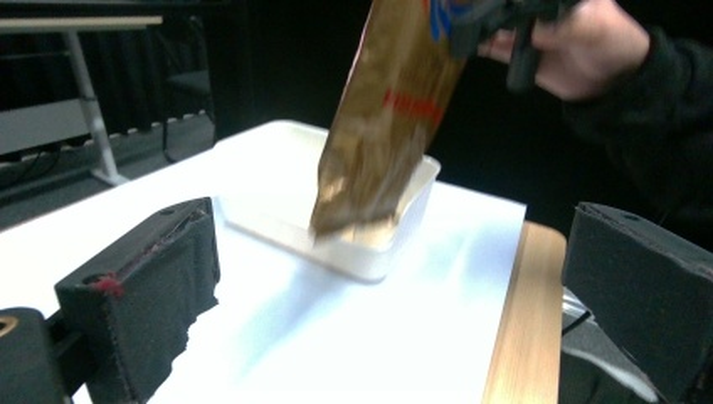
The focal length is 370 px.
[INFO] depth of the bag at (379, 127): 20.2 cm
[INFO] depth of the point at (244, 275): 36.5 cm
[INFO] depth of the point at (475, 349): 31.0 cm
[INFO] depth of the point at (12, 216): 141.8 cm
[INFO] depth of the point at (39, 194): 156.6 cm
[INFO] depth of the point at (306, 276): 37.0 cm
